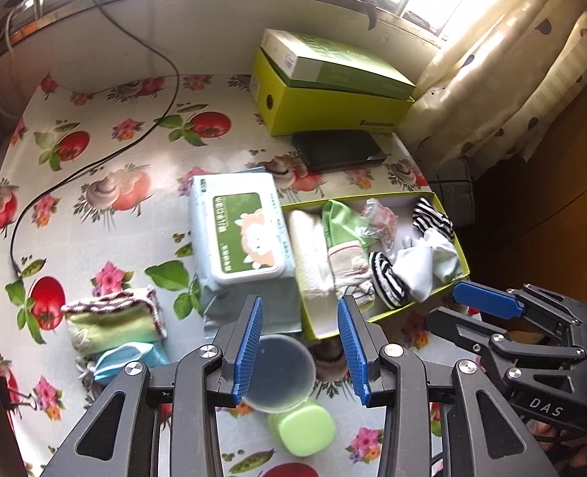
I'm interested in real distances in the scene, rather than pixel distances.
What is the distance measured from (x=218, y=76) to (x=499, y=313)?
1.820 ft

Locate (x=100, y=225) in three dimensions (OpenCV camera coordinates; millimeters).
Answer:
(-241, -16, 250)

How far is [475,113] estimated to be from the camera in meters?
0.398

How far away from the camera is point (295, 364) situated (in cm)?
19.9

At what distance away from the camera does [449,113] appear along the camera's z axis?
403mm

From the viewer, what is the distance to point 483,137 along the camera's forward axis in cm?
42.3

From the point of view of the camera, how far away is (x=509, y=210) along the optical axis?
70.6 centimetres

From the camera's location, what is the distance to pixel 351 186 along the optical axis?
37.9 cm

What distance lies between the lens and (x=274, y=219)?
24.6 cm

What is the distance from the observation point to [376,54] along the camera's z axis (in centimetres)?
42.6

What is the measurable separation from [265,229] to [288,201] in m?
0.111

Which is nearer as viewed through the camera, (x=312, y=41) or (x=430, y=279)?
(x=430, y=279)

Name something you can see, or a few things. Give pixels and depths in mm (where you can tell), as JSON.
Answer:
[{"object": "pale green lidded container", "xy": [302, 432], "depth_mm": 170}, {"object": "black cable", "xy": [101, 161]}, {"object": "translucent plastic cup", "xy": [281, 374], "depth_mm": 192}]

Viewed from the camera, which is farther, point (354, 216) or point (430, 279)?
point (354, 216)

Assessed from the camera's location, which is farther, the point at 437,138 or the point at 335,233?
the point at 437,138

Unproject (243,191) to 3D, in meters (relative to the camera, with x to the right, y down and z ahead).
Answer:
(-0.051, -0.047, 0.249)

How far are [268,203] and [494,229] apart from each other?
98.9 cm

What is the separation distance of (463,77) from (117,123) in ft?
2.082
